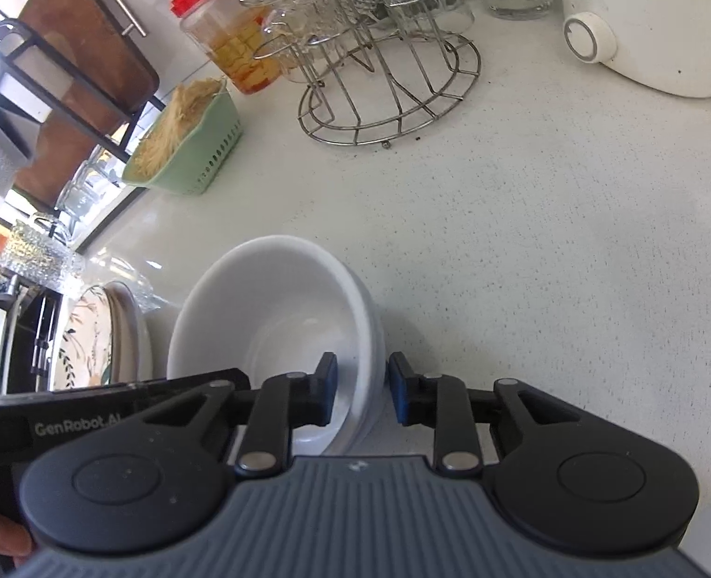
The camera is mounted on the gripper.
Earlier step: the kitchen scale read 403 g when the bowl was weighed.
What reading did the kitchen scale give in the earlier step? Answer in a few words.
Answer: 403 g
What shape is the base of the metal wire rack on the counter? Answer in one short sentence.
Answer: The base of the wire rack is round.
How far does the red-lidded jar at (229, 51) lie from the point of view of this shot (inches)?
Answer: It's roughly 12.5 inches from the lens.
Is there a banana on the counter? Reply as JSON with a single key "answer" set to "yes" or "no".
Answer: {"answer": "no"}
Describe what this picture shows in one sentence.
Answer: A black two-fingered gripper holds the rim of a white bowl on a pale speckled counter, with a wire rack, a green basket and stacked dishes nearby.
